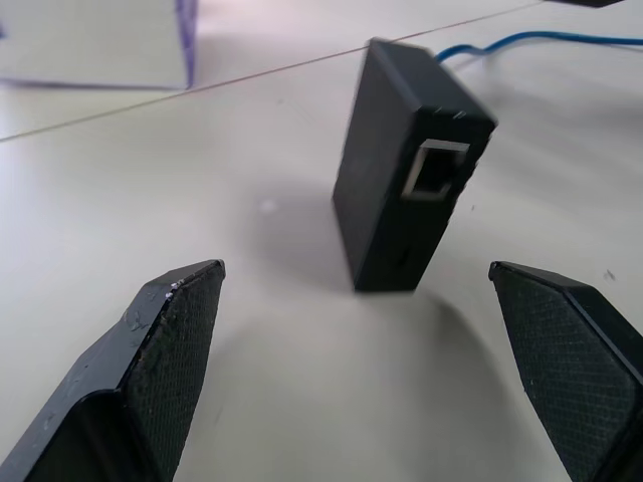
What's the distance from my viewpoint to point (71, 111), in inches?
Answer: It's 7.1 inches away.
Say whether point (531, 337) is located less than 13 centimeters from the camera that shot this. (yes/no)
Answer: yes
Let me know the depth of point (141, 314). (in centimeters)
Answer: Maybe 6.8 centimeters.
